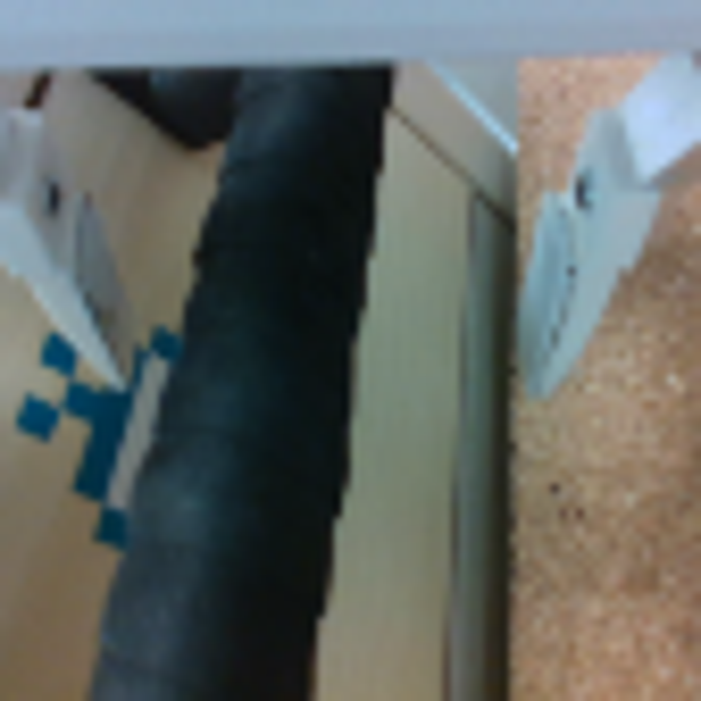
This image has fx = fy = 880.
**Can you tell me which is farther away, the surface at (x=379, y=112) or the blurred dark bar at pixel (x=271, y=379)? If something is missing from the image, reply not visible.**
surface at (x=379, y=112)

